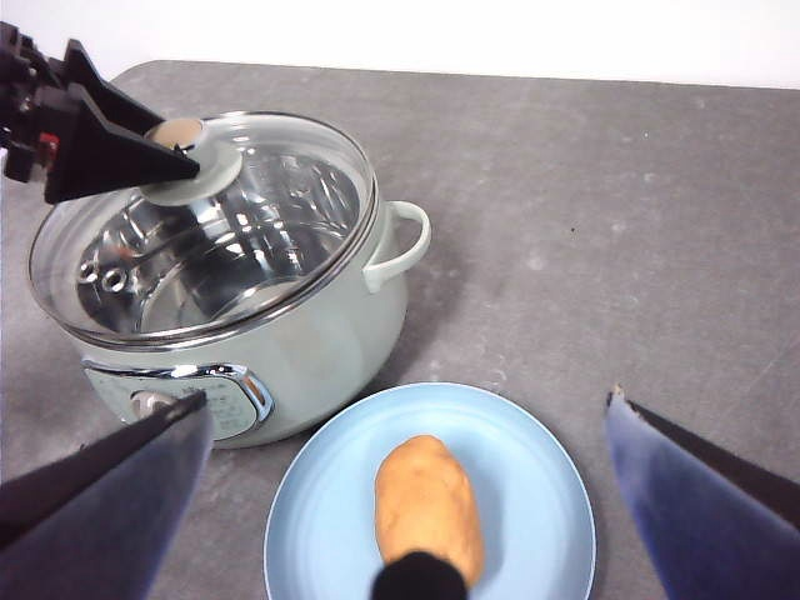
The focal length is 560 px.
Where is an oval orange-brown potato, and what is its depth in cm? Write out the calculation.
Location: (426, 506)
Opposite edges: (375, 511), (476, 511)
Apparent size = 476 - 375 = 101 px
True size ~ 5.9 cm
Depth = focal length * true size / apparent size = 560 * 5.9 / 101 = 32.7 cm
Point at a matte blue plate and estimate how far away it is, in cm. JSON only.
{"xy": [320, 549], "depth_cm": 36.2}
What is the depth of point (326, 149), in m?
0.44
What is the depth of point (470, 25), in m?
0.71
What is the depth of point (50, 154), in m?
0.31
